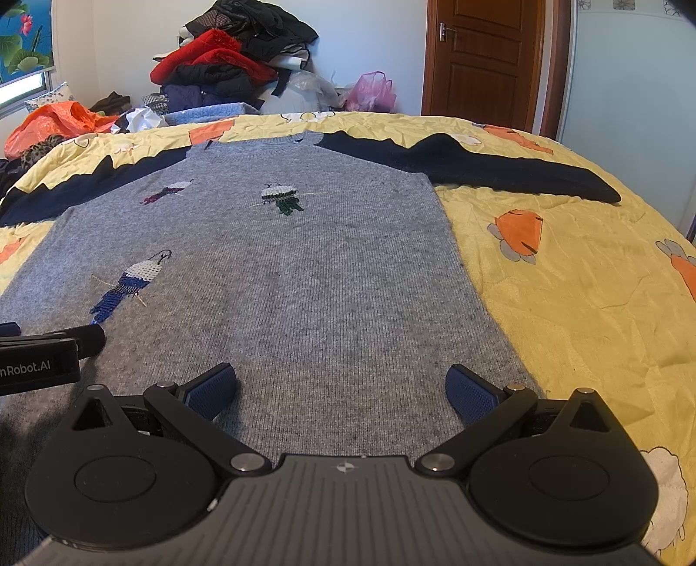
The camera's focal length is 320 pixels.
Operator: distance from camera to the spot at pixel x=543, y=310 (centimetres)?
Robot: around 17.9 cm
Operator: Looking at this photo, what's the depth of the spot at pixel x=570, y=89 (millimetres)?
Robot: around 863 mm
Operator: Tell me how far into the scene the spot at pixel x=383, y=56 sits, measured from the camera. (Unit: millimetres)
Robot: around 1769 mm
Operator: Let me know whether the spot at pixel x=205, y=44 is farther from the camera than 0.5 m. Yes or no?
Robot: yes
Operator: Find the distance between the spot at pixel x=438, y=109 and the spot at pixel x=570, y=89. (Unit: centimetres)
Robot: around 123.0 cm
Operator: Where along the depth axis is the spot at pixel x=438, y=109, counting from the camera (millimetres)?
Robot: around 1971 mm
